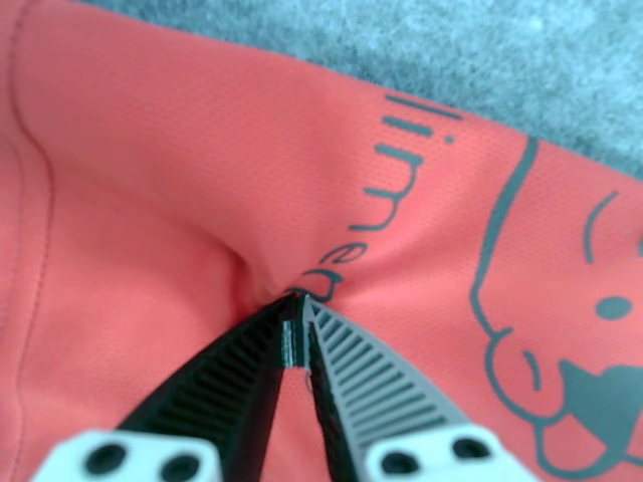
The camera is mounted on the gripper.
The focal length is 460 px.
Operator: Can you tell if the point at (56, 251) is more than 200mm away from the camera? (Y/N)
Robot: N
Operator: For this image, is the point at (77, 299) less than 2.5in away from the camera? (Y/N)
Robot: N
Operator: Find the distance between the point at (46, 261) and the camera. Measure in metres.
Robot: 0.125m
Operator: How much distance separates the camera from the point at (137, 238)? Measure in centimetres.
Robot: 12.6cm
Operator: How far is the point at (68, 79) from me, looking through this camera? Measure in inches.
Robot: 4.0in
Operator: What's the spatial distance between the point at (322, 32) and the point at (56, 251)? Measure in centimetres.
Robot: 9.1cm
